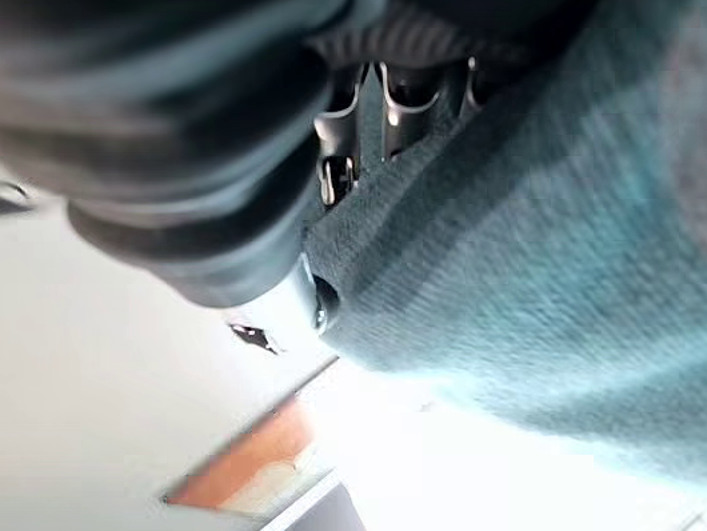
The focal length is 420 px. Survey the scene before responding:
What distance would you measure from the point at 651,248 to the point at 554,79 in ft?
0.11

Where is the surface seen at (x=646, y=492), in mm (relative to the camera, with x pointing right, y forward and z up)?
(72, 108, -56)

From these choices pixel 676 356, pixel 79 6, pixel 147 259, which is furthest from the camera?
pixel 676 356

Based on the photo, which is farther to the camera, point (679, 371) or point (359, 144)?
point (359, 144)

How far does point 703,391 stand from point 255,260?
9.2 centimetres

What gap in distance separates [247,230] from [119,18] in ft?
0.09

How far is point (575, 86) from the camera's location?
0.07 meters

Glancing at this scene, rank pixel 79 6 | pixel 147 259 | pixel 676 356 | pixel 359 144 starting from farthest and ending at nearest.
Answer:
pixel 359 144, pixel 676 356, pixel 147 259, pixel 79 6

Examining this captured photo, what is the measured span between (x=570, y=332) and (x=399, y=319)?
0.115 ft

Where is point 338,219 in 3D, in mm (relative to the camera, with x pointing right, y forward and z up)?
(-4, 111, 12)

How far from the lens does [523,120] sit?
0.255ft

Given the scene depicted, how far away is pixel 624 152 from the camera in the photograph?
0.223ft

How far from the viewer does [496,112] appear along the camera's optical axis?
3.40 inches

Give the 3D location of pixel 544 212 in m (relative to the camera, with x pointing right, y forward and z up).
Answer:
(0.034, 0.079, 0.009)

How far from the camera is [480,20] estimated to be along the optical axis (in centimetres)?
7.0

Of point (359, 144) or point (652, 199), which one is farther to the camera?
point (359, 144)

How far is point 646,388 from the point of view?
0.309ft

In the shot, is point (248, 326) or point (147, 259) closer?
point (147, 259)

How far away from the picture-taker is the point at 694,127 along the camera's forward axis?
61mm

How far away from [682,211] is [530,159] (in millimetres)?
23

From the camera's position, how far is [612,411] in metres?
0.10

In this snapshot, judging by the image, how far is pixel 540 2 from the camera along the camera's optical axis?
0.07 metres
